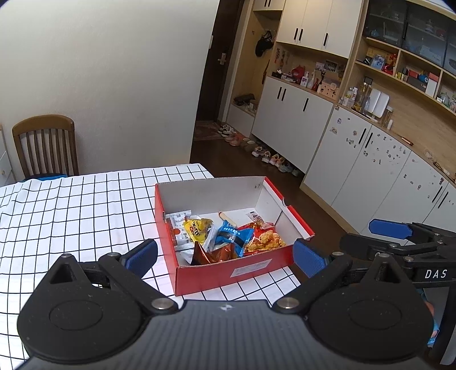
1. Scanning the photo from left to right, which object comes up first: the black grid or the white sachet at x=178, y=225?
the black grid
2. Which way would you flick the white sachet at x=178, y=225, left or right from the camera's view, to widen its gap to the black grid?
right
